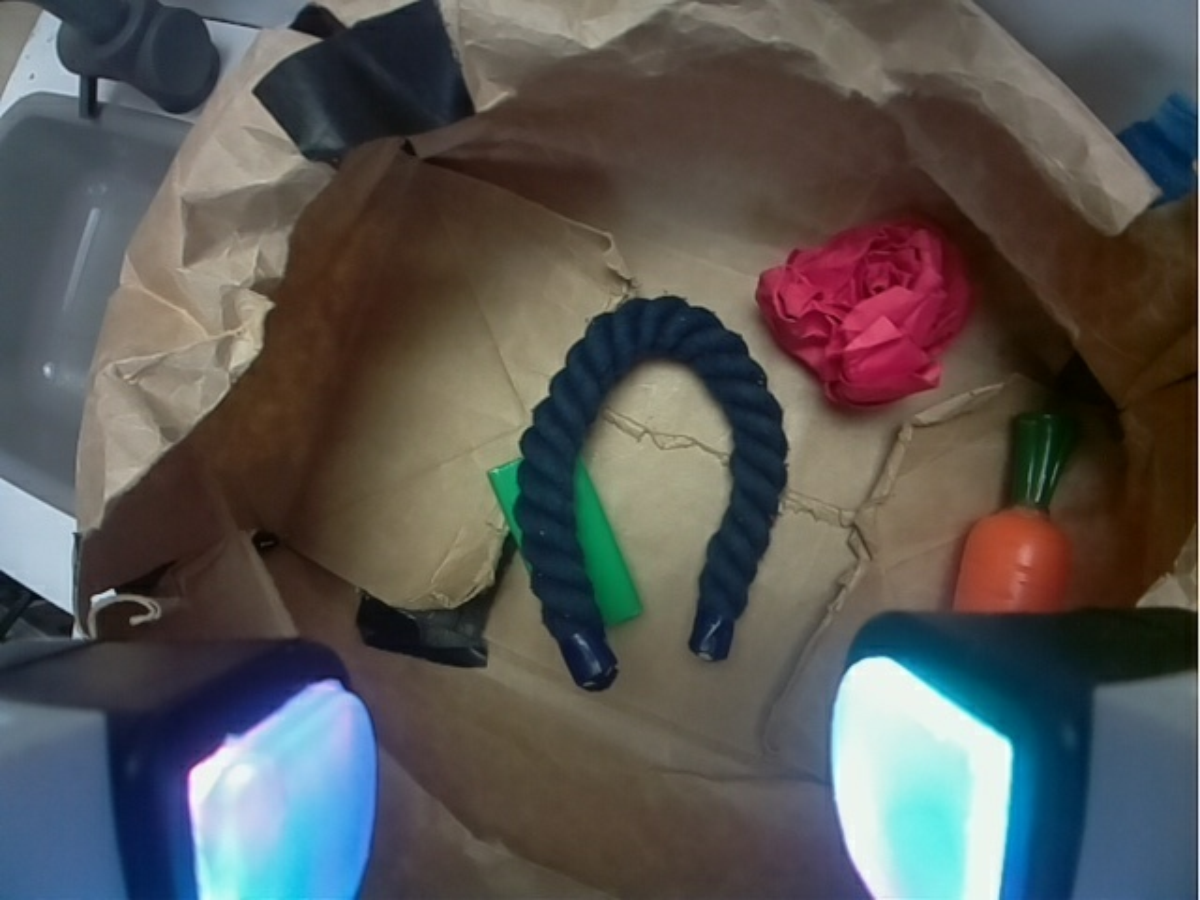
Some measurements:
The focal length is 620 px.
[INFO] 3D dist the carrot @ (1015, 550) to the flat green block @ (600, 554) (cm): 13
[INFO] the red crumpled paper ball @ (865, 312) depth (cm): 16
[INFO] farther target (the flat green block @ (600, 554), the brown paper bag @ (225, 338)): flat green block
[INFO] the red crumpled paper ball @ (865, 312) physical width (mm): 58
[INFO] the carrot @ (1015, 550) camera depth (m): 0.18
